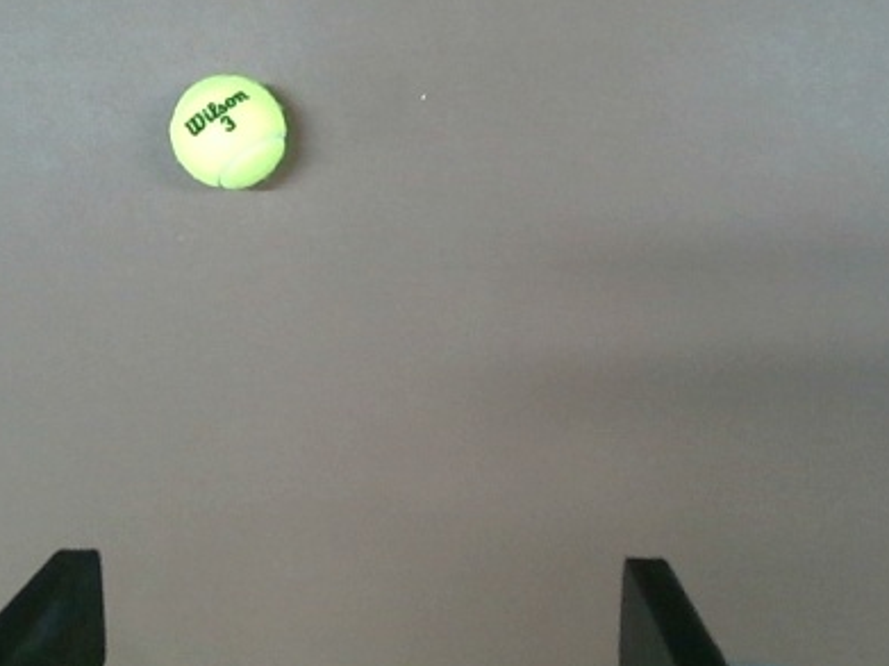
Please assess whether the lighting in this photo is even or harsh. The lighting is soft and fairly even, with only faint shadows and slightly darker bands across the surface.
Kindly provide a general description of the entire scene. A yellow-green tennis ball with dark lettering rests on a plain grey-brown surface, towards the upper left. Two dark gripper fingers intrude at the bottom edge, one at the left and one right of centre. The rest of the surface is essentially empty.
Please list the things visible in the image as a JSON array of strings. ["tennis ball", "left gripper finger", "right gripper finger", "grey-brown surface"]
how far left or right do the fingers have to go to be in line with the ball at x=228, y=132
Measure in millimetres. 100 millimeters left
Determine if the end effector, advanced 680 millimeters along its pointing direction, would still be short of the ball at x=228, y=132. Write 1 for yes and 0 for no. 0
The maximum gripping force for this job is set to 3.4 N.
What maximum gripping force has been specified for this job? 3.4 N
